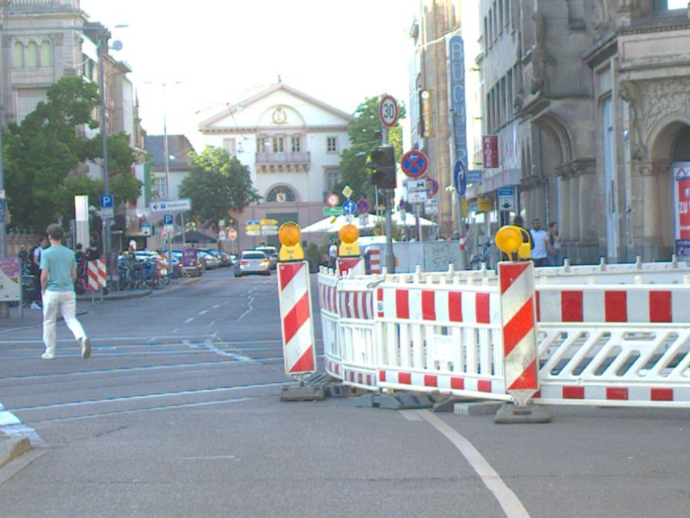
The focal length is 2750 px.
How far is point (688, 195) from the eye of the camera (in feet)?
173

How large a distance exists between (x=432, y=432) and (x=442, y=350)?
281 cm

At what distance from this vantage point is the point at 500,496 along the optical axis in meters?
15.6

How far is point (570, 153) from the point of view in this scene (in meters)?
77.1

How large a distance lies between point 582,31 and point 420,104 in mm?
14880

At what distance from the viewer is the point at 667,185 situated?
52682 millimetres

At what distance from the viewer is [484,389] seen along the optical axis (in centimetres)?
2263

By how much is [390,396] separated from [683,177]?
29.7 metres

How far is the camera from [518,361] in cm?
2232

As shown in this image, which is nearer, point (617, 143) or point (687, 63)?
point (687, 63)

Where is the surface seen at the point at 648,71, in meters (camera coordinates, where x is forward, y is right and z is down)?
(52.22, 5.77, -3.54)

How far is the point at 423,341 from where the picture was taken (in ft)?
77.2

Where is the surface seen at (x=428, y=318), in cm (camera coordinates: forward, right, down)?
(2331, 71, 50)

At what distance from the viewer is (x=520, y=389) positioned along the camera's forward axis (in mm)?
22401

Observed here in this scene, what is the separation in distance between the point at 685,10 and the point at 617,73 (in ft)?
33.6

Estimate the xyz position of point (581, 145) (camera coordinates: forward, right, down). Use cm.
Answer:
(6807, 585, -279)

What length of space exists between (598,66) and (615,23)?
103 cm

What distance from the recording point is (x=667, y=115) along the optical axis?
52.5 m

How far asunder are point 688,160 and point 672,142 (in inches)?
20.1
